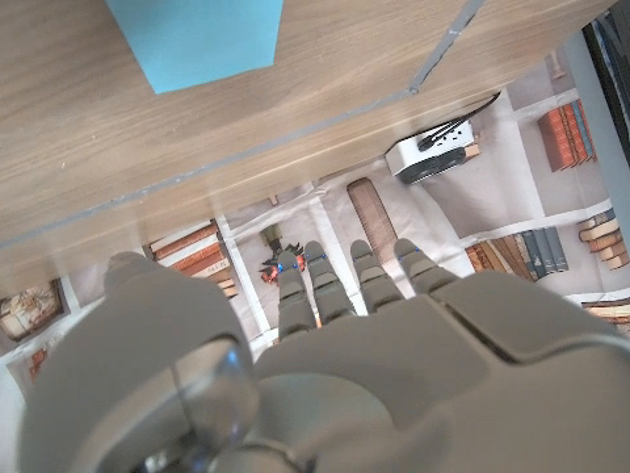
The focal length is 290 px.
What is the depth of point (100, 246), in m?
0.47
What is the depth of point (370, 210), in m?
0.58
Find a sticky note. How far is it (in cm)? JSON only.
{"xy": [200, 38], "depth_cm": 15.2}
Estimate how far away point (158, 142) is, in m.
0.24
